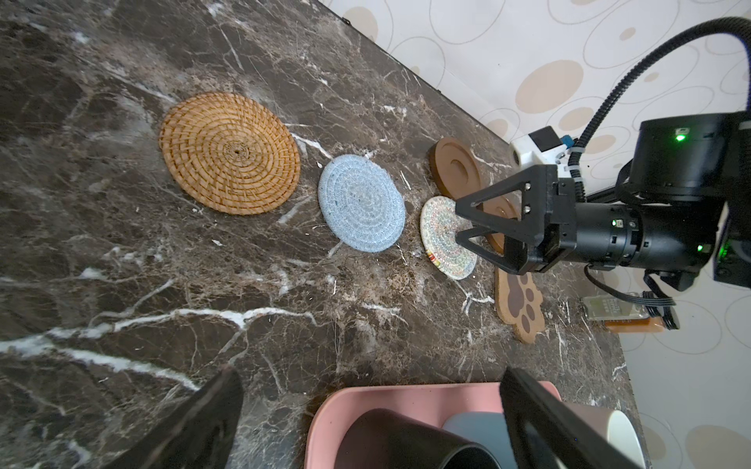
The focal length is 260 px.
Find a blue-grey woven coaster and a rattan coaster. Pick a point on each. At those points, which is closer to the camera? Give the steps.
Blue-grey woven coaster: at (361, 201), depth ≈ 28.3 cm
Rattan coaster: at (228, 145), depth ≈ 22.2 cm
Comparison: 22.2 < 28.3
Closer to the camera: rattan coaster
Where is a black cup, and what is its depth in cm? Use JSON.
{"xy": [387, 440], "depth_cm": 18.4}
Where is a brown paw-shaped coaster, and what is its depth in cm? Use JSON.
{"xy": [517, 294], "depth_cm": 40.4}
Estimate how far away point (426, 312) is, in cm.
30.0
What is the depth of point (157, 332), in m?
0.170
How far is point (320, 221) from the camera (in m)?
0.257
